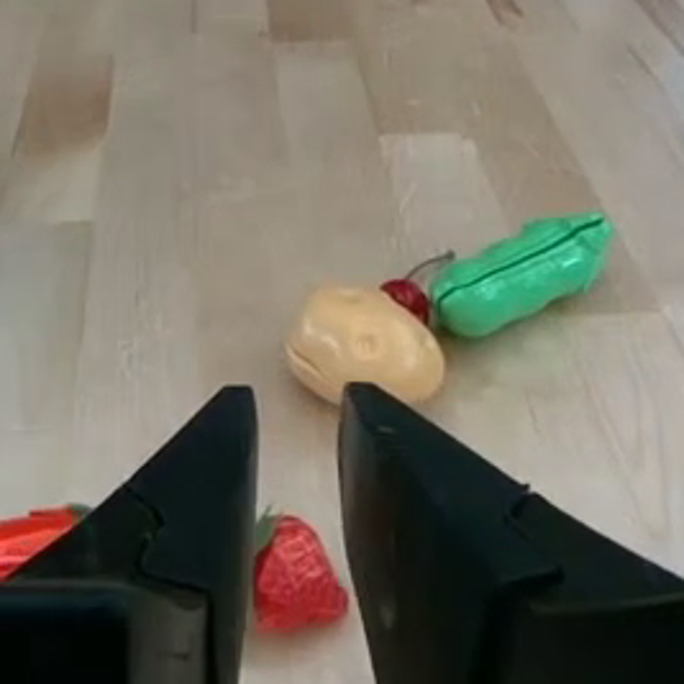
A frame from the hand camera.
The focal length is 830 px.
Q1. Is the pea pod wider than 1.6 centimeters in width? Yes or no?
A1. Yes

Q2. With the pea pod as the fixed target, is the strawberry at (298, 585) moved down or up in the image?
A2. Up

Q3. Which direction must the pea pod be moved, horizontally, to be centred in the photograph?
A3. Left

Q4. Which horizontal direction does the pea pod take toward the strawberry at (298, 585) in this image, right or left?
A4. Left

